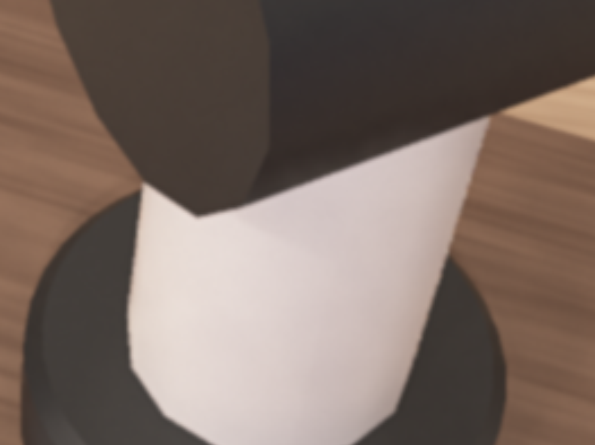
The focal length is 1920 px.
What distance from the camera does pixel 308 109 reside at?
301 millimetres

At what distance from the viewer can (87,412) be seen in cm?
41.6

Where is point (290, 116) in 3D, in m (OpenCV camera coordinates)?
(-0.001, -0.017, 0.299)

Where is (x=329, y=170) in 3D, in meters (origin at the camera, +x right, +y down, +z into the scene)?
(0.005, -0.009, 0.322)

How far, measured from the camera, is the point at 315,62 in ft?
0.972

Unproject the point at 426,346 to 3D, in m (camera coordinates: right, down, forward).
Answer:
(0.030, 0.029, 0.442)

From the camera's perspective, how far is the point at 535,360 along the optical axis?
489mm

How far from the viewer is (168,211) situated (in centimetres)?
38.0

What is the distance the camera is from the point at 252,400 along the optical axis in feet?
1.315

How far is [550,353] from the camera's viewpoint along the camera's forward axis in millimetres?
491

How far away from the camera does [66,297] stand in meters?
0.436

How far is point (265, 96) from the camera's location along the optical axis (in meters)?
0.295
